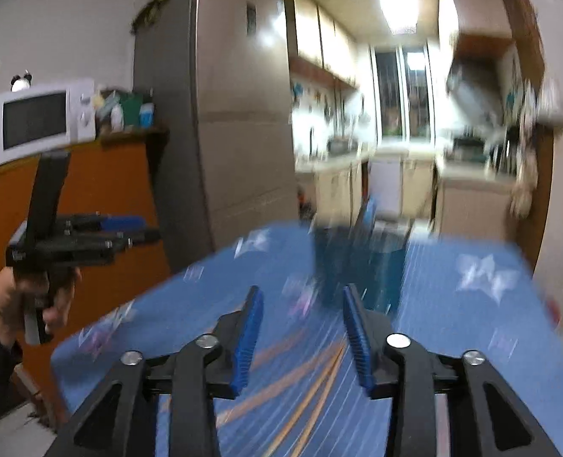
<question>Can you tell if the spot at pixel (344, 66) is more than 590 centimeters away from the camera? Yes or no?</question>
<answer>No.</answer>
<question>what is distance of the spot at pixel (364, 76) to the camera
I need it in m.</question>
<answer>About 2.899 meters.</answer>
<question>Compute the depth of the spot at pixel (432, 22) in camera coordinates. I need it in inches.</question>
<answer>About 70.2 inches.</answer>
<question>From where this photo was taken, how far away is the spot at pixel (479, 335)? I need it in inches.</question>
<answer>About 11.0 inches.</answer>
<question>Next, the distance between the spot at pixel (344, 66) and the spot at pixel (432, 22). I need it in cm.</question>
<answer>About 118.9 centimeters.</answer>
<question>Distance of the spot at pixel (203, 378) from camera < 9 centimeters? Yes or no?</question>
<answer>Yes.</answer>
